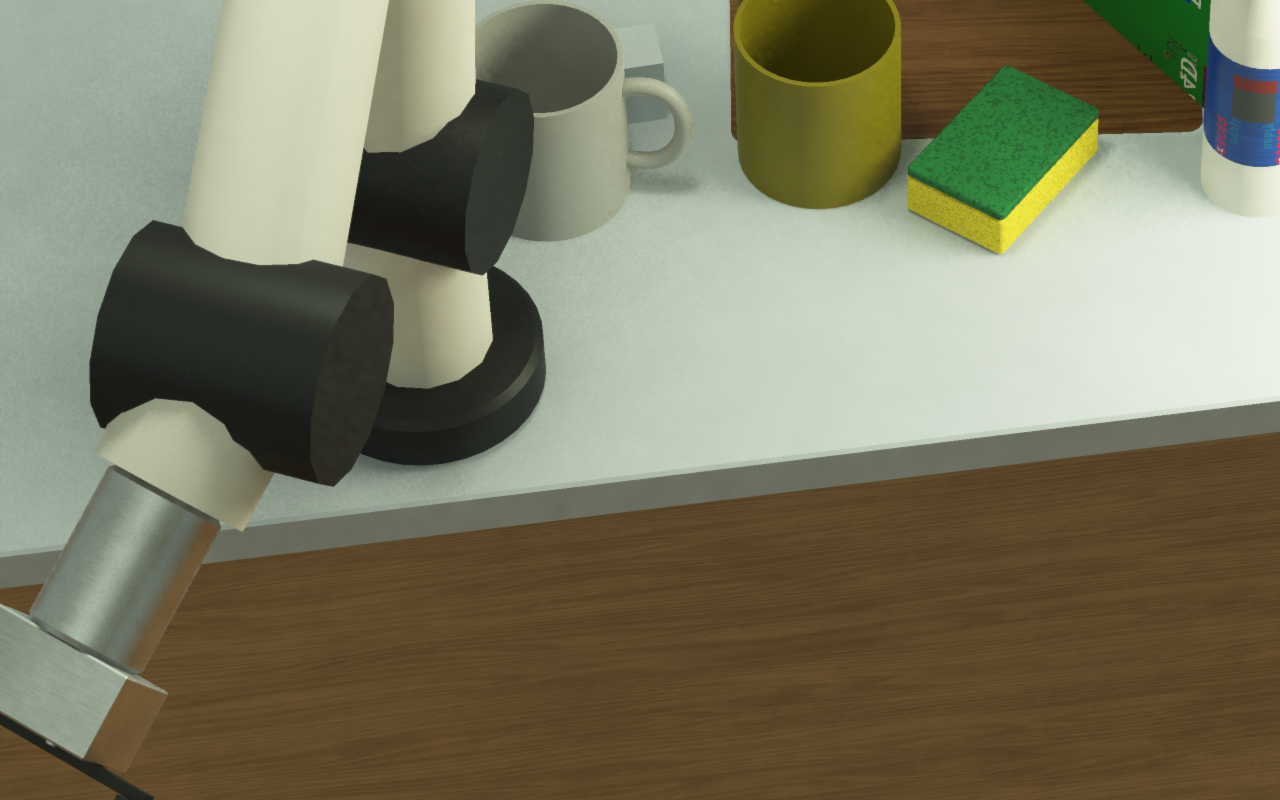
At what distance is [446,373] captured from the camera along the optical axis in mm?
2744

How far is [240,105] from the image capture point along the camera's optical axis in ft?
7.623

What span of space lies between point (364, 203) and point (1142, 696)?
45.46 inches

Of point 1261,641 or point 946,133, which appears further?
point 1261,641

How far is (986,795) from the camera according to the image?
3.584 metres

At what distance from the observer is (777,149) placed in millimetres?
2842

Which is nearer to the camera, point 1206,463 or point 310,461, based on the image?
point 310,461

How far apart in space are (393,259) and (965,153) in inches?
13.93

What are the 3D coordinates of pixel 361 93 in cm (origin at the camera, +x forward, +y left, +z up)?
(234.3, 12.5, 13.7)

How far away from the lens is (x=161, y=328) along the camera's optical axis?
228.9 centimetres

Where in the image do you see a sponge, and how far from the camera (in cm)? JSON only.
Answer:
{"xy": [1002, 159], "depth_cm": 284.1}

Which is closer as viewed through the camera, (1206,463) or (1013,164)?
(1013,164)

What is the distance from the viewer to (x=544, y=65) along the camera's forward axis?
9.449 feet

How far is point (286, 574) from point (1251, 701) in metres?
0.691

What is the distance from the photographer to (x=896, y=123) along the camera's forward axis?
9.380 feet

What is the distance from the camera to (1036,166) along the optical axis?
2.837m

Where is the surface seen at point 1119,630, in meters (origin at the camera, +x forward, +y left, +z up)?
(3.674, -0.337, -0.162)

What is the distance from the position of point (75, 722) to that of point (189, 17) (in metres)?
0.783
